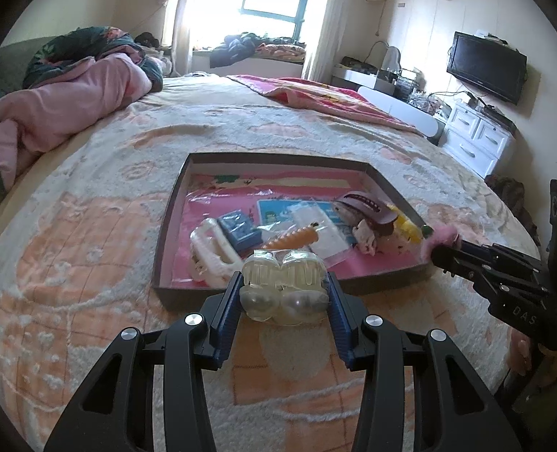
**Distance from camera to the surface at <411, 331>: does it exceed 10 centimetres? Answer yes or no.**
yes

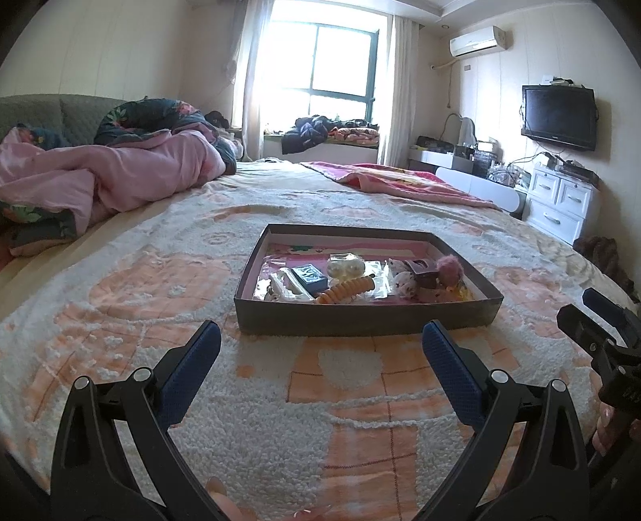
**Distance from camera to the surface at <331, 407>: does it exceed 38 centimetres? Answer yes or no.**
no

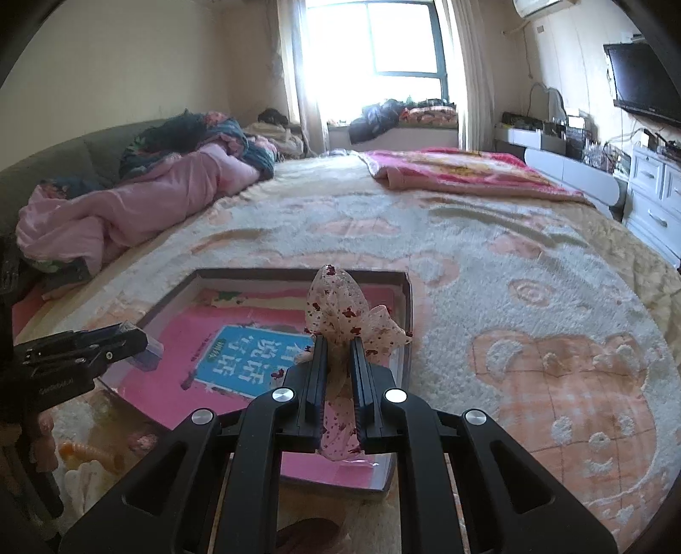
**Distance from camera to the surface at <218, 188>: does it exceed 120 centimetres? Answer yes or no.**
no

